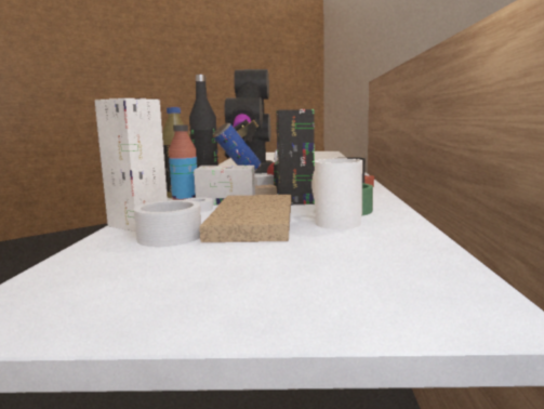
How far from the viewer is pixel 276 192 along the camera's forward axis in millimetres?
918

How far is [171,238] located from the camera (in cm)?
57.4

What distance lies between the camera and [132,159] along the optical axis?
0.636m

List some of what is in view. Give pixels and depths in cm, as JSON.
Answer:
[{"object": "box", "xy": [249, 220], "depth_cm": 60.1}, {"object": "bottle", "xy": [182, 165], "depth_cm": 83.2}]

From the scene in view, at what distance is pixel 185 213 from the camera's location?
57.8cm

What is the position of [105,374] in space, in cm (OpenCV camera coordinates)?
(-12.5, 12.8, 31.3)

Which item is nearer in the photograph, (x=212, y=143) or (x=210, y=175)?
(x=210, y=175)

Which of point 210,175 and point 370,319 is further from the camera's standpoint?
point 210,175

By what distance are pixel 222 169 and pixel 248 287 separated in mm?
440

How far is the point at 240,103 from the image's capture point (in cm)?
120.0

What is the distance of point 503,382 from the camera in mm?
294

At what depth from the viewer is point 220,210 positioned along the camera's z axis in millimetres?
673

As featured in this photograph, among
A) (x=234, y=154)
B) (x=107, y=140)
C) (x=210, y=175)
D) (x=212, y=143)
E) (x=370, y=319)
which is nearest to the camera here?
(x=370, y=319)

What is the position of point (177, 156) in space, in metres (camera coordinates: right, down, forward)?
(-0.192, -0.099, 0.828)

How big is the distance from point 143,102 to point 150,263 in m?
0.275

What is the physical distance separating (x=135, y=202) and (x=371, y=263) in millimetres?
383

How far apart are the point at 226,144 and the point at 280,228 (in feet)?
1.506

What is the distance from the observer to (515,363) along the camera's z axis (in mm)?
290
